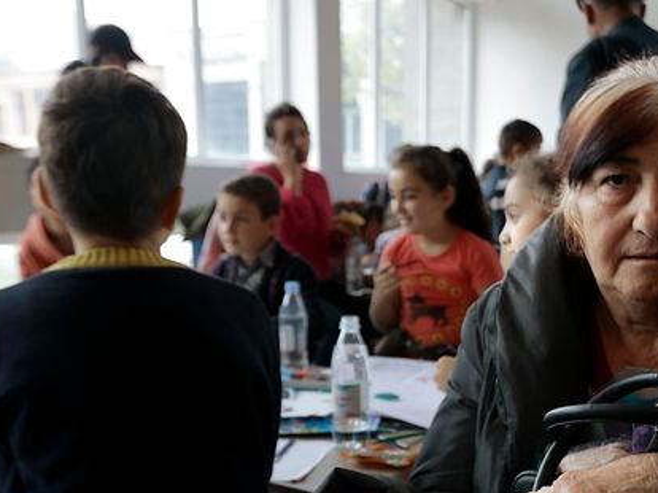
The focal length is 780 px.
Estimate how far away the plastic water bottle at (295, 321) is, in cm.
241.6
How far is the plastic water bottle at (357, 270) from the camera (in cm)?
425.2
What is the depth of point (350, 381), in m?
1.718
